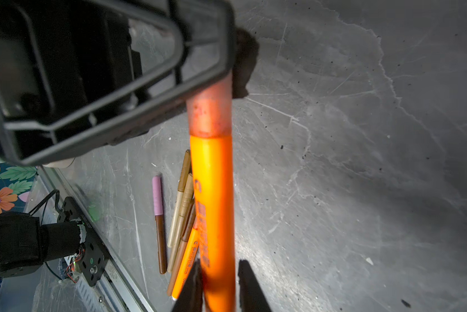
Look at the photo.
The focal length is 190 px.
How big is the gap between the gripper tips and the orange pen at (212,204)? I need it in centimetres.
4.3 cm

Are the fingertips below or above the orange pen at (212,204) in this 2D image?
below

